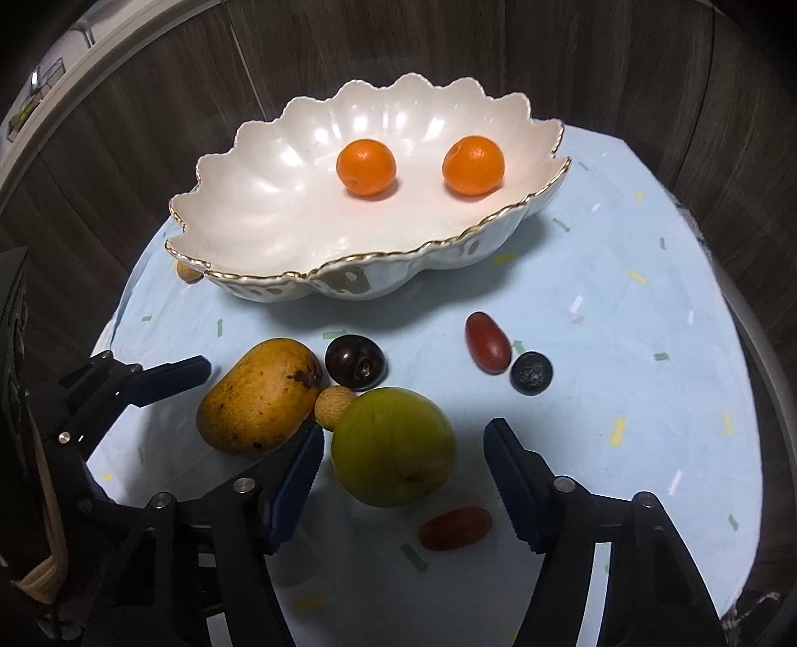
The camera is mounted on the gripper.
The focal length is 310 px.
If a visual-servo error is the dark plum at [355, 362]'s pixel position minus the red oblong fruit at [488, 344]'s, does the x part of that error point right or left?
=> left
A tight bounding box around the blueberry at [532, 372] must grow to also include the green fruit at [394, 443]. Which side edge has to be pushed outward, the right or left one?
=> left
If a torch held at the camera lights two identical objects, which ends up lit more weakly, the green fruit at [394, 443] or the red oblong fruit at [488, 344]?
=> the red oblong fruit
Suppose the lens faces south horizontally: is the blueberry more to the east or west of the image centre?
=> west
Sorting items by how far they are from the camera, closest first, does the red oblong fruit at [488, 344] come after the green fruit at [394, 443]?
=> yes
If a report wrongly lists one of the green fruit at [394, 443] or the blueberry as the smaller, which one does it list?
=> the green fruit
